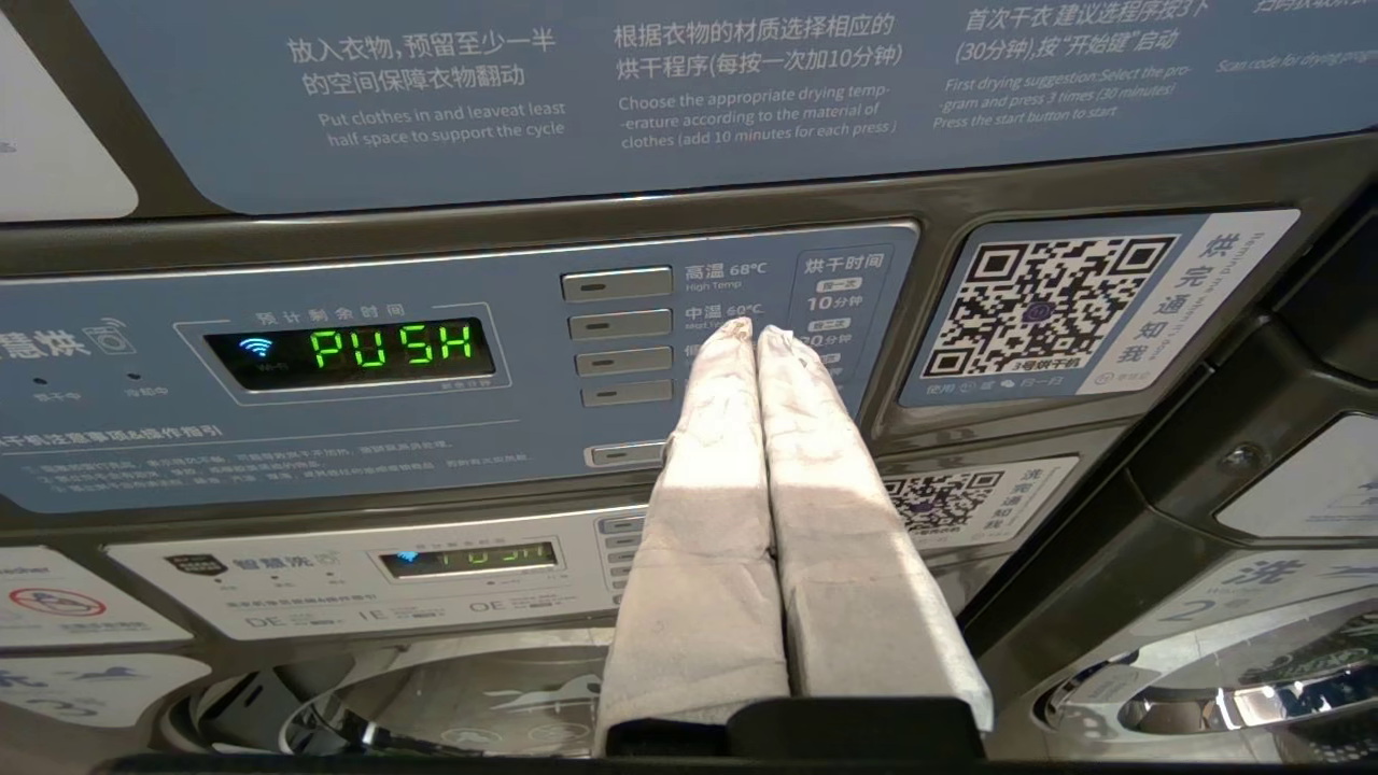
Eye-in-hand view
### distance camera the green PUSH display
Approximately 190 mm.

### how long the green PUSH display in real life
Estimated 70 mm.

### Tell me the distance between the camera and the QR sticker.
Approximately 224 mm.

